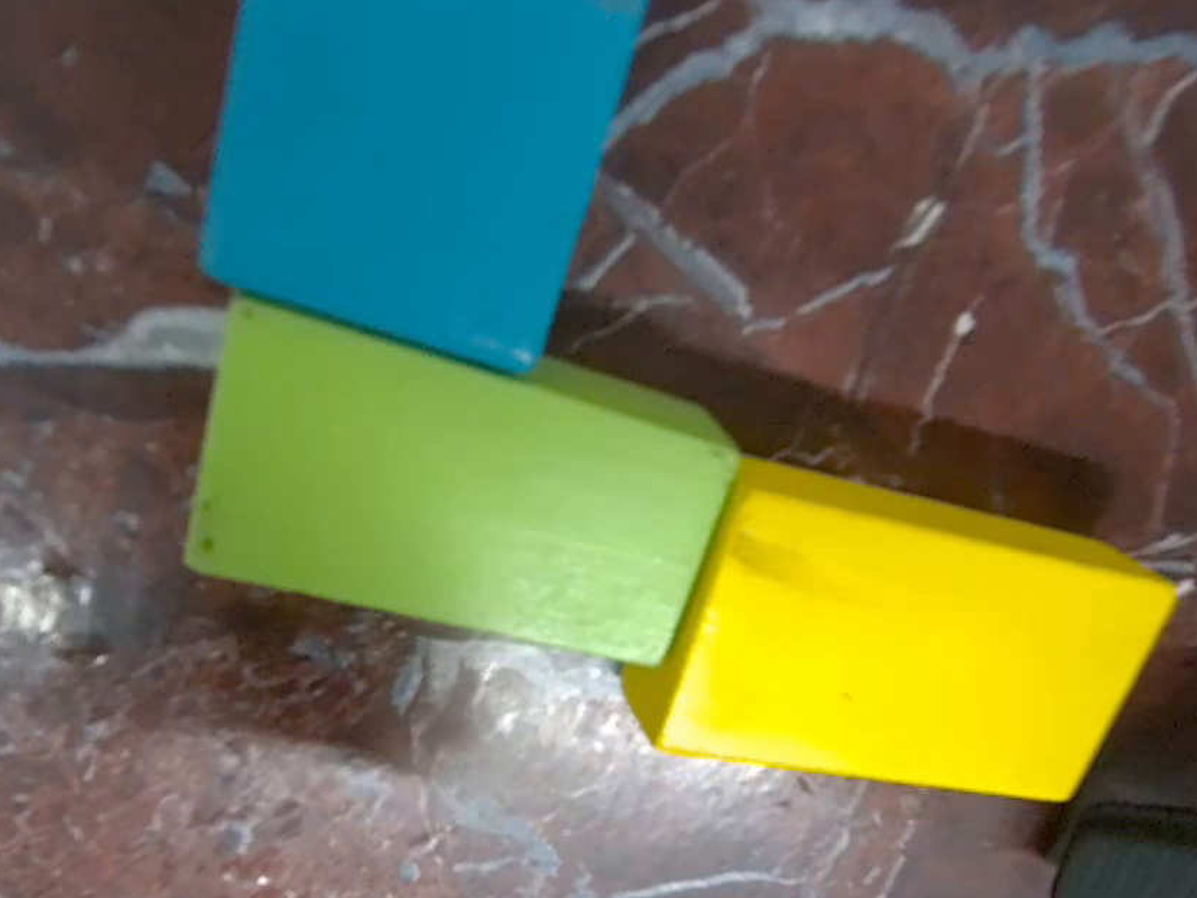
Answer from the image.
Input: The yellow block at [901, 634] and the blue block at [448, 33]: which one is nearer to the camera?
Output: The blue block
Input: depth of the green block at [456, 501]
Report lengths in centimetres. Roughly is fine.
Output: 9 centimetres
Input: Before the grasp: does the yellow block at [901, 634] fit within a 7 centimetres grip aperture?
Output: Yes
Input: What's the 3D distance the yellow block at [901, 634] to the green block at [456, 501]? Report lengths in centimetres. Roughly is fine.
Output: 5 centimetres
